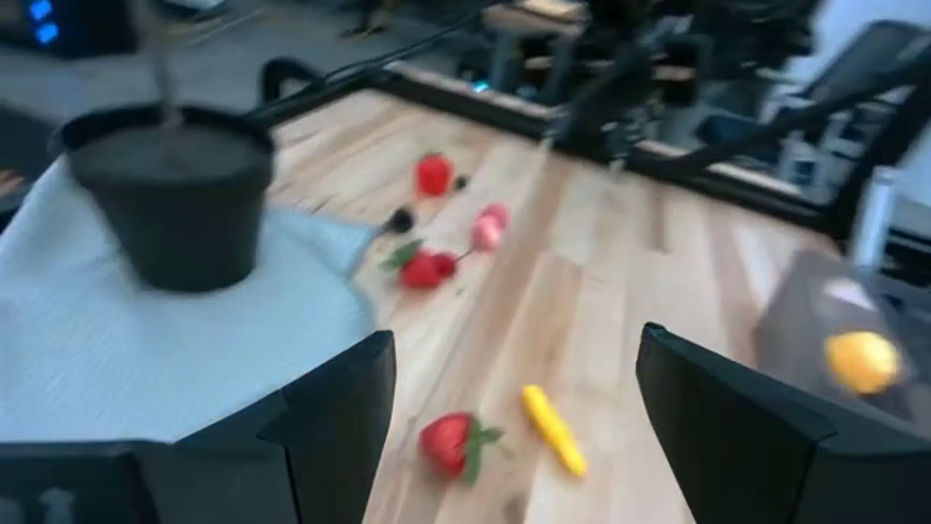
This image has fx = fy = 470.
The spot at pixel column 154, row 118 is 9.4 centimetres above the tabletop.
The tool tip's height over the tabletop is 17.1 centimetres.
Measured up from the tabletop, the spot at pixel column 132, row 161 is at 8.6 centimetres.
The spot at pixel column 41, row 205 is 2.3 centimetres above the tabletop.
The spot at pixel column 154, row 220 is 7.1 centimetres above the tabletop.
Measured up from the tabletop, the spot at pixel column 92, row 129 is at 9.2 centimetres.
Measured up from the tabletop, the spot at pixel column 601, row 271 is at 0.0 centimetres.
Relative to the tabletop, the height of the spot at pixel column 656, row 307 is 0.0 centimetres.
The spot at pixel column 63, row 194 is 2.3 centimetres above the tabletop.
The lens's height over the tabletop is 24.7 centimetres.
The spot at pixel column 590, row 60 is 16.5 centimetres above the tabletop.
